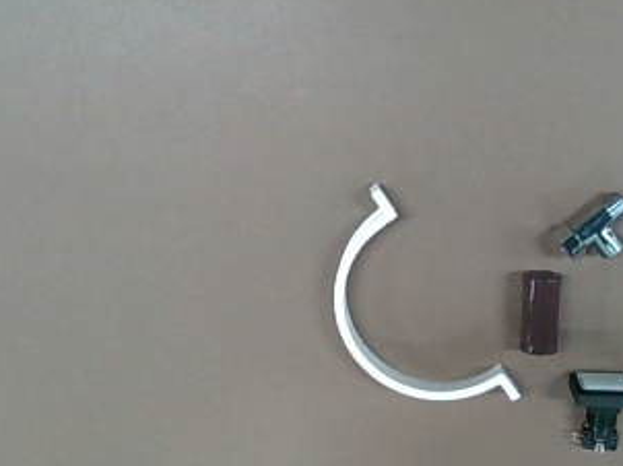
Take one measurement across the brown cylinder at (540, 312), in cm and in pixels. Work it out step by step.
Real size: about 6.4 cm
Opposite edges: (539, 353), (542, 271)
Size in the image = sqrt((542 - 539)^2 + (353 - 271)^2) = 82 px
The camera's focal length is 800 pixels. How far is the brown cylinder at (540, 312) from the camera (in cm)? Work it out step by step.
Distance = focal length * real size / size in the image = 800 * 6.4 / 82 = 62.4 cm
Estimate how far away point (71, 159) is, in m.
0.629
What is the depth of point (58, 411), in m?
0.672
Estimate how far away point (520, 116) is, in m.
0.603
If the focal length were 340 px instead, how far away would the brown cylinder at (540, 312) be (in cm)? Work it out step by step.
Distance = focal length * real size / size in the image = 340 * 6.4 / 82 = 26.5 cm
